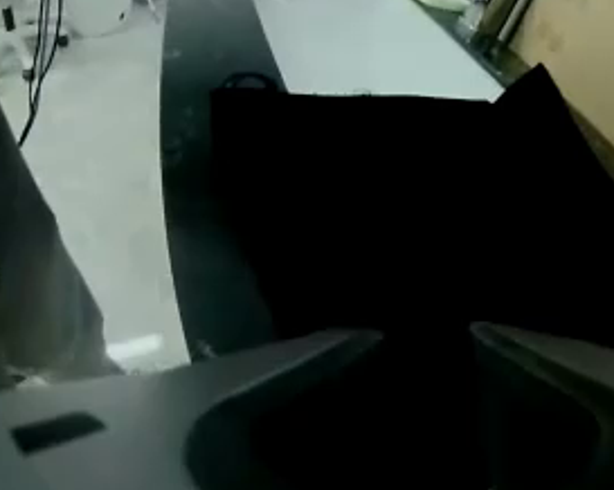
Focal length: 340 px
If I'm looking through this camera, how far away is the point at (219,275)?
approximately 16.7 cm
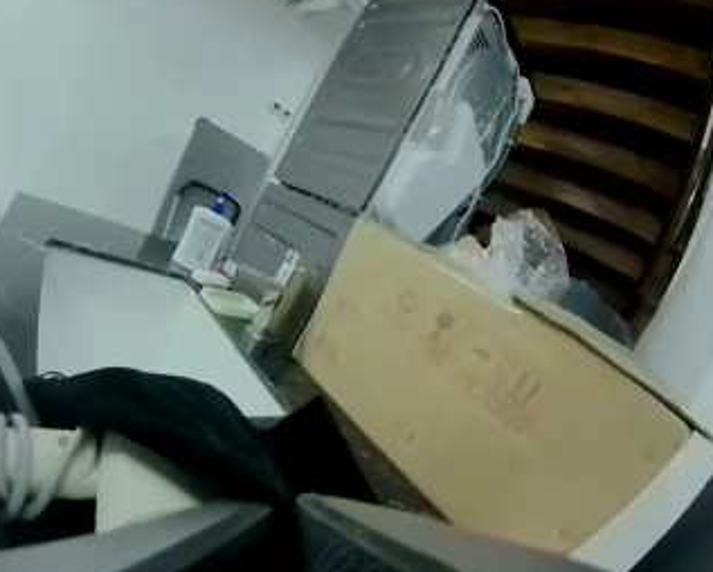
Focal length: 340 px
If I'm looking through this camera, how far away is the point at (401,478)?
approximately 41.2 cm
